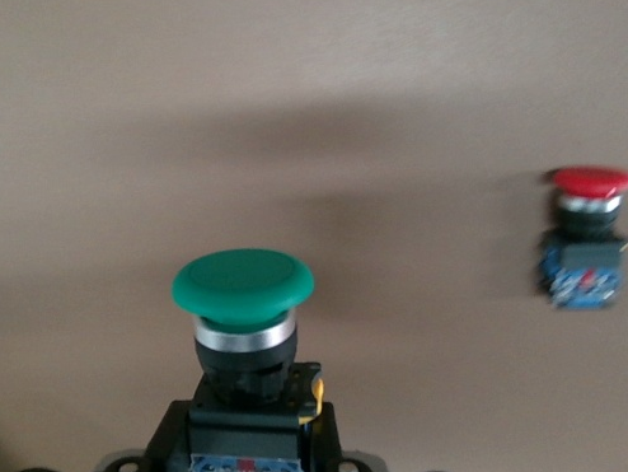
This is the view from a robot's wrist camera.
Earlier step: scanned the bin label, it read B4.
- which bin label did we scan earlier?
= The bin label scanned earlier was B4.
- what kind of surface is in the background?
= Plain beige-grey surface
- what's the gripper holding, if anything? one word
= Button
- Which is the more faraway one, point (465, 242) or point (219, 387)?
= point (465, 242)
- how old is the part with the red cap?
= I can't tell its age from the photo.
